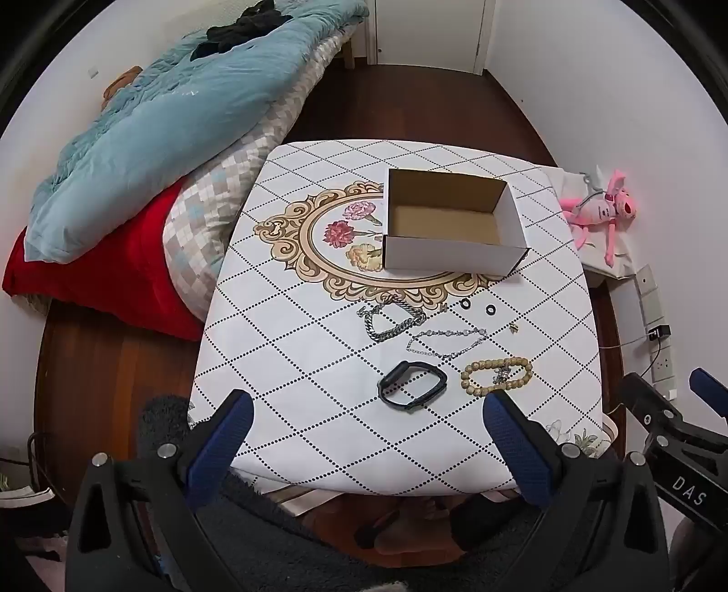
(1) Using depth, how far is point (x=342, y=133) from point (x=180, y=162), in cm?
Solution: It's about 100.9 cm.
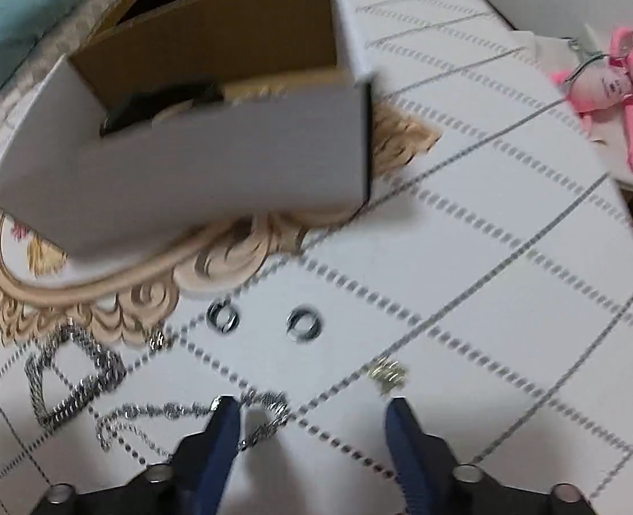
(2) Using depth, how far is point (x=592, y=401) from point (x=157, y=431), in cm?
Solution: It's about 19.1 cm.
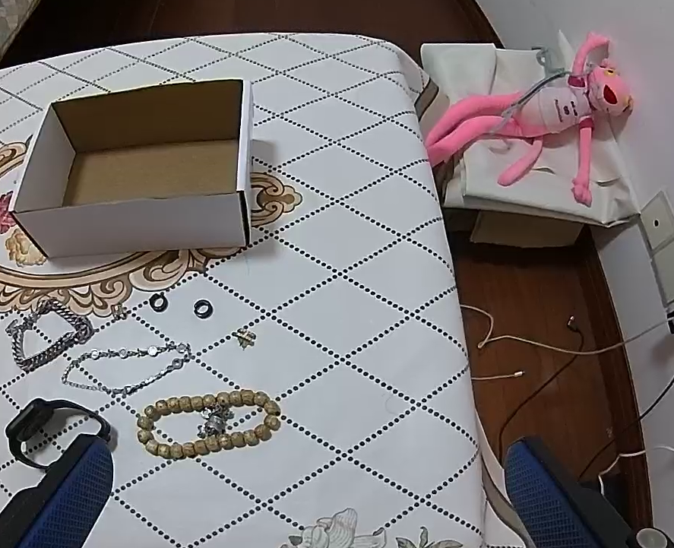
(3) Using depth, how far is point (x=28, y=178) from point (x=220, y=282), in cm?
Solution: It's about 17.4 cm.
